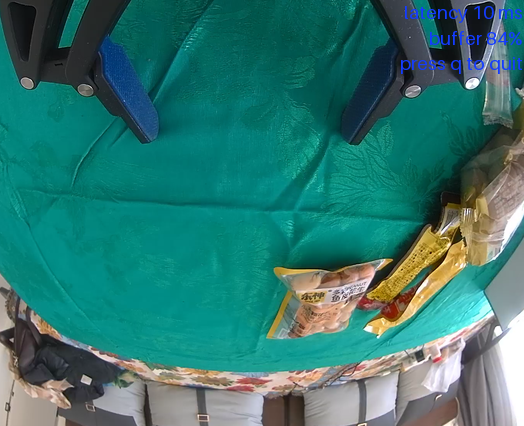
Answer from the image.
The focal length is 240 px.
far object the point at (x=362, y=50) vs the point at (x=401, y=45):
The point at (x=362, y=50)
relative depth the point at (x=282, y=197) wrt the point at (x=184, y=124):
3 cm
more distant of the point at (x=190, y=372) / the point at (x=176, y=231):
The point at (x=190, y=372)
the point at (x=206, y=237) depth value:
16 cm
